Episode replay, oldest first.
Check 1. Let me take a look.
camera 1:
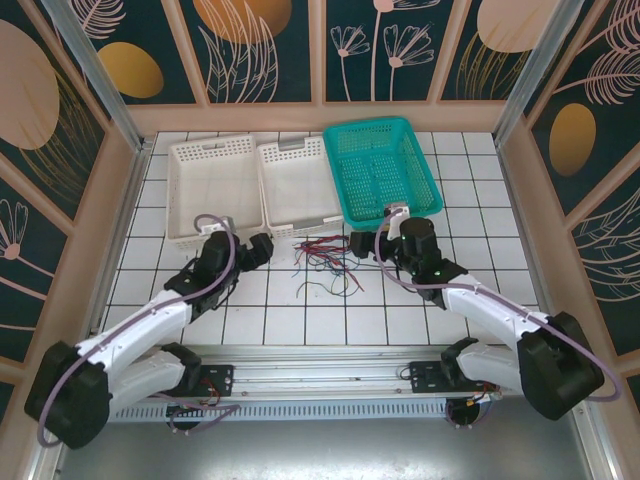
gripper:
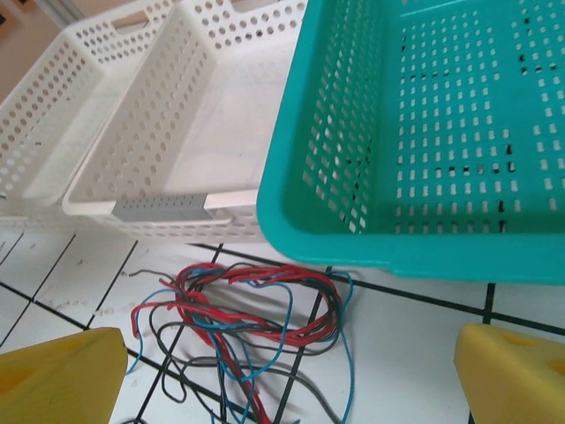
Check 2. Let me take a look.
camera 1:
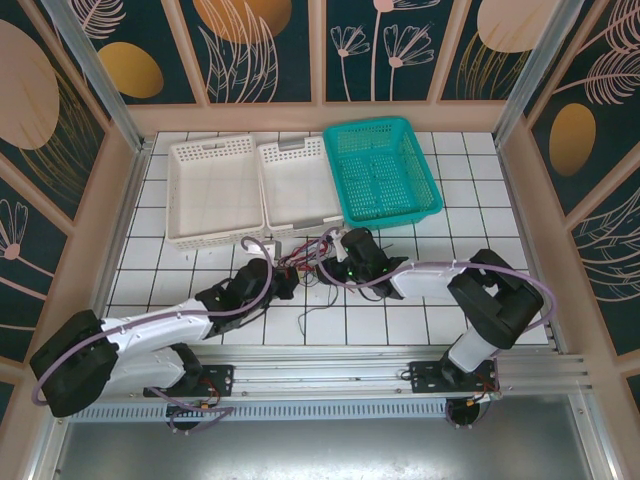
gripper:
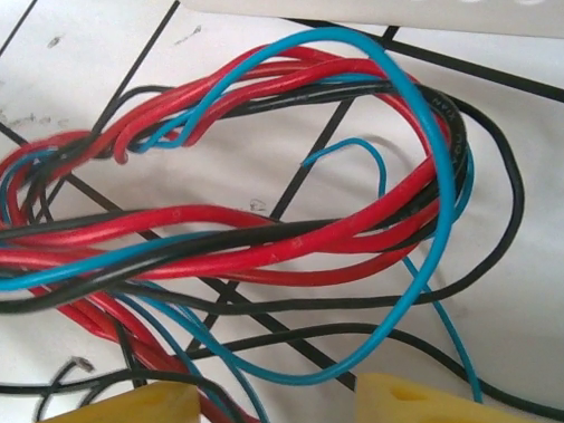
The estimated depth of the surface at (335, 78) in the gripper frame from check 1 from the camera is 23.0 centimetres.
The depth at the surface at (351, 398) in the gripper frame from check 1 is 19.9 centimetres.
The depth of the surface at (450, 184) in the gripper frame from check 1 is 24.1 centimetres.
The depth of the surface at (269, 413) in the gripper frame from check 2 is 12.7 centimetres.
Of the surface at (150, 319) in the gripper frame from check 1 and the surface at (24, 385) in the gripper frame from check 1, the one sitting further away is the surface at (150, 319) in the gripper frame from check 1.
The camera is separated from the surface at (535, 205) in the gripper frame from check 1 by 21.2 centimetres.
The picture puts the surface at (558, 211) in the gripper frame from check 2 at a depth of 11.8 centimetres.
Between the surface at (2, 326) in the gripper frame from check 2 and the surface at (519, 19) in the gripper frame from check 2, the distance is 21.6 centimetres.
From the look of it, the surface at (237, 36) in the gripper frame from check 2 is 18.0 centimetres from the camera.
